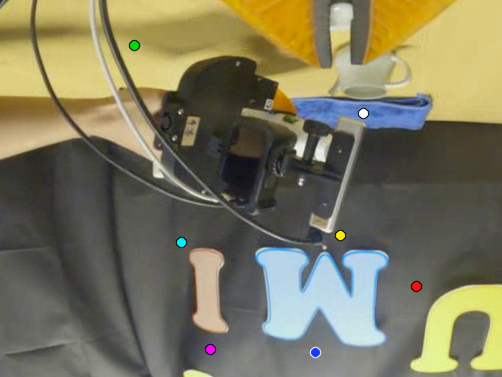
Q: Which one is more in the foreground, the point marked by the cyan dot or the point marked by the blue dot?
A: point marked by the blue dot
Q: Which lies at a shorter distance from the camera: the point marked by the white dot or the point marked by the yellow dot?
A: point marked by the white dot
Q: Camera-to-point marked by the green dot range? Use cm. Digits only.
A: 39.4
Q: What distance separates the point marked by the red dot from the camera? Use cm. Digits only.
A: 74.2
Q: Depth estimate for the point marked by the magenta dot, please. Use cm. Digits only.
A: 107.5
